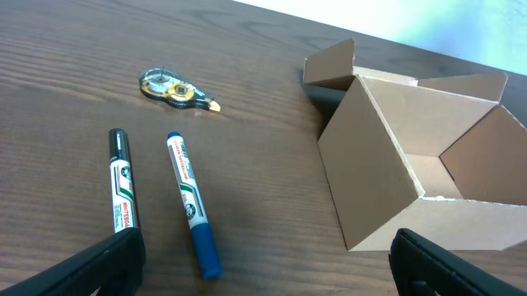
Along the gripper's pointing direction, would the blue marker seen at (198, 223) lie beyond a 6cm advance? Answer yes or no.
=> yes
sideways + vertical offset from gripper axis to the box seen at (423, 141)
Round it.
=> 20cm to the right and 7cm down
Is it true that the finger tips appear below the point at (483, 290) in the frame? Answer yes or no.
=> no
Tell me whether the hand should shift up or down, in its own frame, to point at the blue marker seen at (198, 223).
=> down
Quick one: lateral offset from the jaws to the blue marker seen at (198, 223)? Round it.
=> 5cm to the left
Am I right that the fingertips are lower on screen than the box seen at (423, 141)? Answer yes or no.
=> yes
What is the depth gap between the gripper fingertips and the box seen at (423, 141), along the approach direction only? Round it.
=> approx. 23cm
